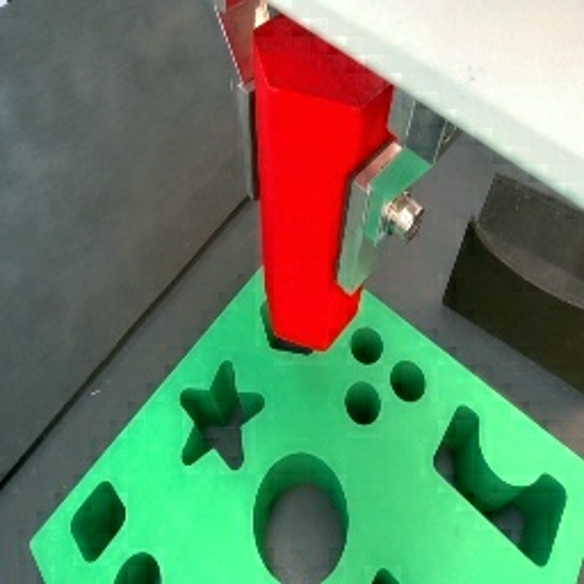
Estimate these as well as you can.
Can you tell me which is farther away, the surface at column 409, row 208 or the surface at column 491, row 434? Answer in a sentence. Seen from the camera, of the surface at column 409, row 208 and the surface at column 491, row 434 the further one is the surface at column 491, row 434.
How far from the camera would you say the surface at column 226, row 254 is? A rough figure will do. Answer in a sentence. The distance from the camera to the surface at column 226, row 254 is 36 centimetres.
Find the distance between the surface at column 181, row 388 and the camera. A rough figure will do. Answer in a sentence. The range from the camera to the surface at column 181, row 388 is 24 centimetres.
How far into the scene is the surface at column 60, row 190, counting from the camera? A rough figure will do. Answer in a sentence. The surface at column 60, row 190 sits 29 centimetres from the camera.
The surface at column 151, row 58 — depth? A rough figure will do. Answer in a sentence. Looking through the camera, the surface at column 151, row 58 is about 33 centimetres away.
